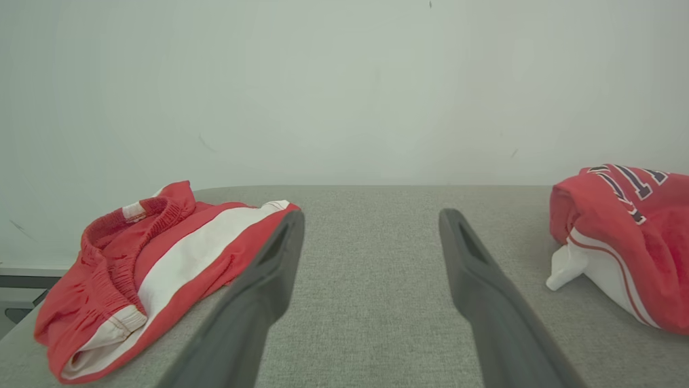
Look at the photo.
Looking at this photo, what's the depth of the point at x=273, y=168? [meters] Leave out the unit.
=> 0.63
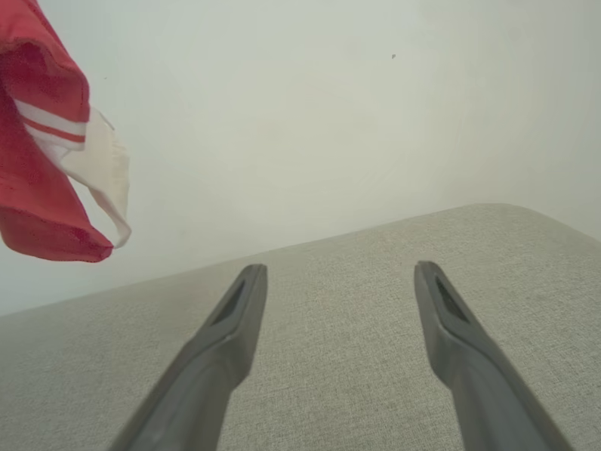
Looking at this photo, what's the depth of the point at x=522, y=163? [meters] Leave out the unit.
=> 0.60
